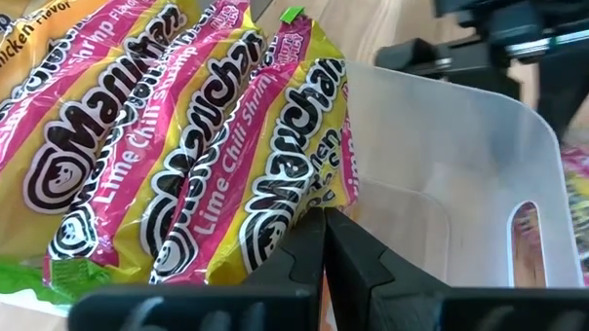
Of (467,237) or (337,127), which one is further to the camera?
(467,237)

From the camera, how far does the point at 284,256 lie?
0.227 ft

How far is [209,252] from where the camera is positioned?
85mm

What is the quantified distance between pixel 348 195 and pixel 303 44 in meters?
0.060

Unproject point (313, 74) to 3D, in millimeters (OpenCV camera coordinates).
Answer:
(7, -32, 110)

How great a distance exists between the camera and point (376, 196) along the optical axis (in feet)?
0.674

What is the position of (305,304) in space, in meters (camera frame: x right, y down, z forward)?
(0.001, 0.015, 0.035)

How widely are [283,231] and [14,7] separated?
19.7cm

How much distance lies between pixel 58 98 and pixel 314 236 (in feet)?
0.298

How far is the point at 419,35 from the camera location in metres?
0.307

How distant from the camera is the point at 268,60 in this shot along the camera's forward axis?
118 mm

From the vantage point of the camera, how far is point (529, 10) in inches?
6.30

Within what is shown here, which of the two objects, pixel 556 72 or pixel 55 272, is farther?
pixel 556 72

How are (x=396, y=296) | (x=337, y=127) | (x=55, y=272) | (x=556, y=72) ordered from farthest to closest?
(x=556, y=72) > (x=337, y=127) > (x=55, y=272) > (x=396, y=296)

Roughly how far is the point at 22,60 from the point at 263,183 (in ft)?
0.354

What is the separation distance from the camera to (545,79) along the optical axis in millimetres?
171

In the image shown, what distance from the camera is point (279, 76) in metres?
0.106

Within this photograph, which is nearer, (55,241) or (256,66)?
(55,241)

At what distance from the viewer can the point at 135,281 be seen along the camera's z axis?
3.39 inches

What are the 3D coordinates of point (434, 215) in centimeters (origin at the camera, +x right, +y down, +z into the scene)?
(8.9, 3.2, 19.9)

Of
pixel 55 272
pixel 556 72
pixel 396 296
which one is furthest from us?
pixel 556 72

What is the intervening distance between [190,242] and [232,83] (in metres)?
0.057
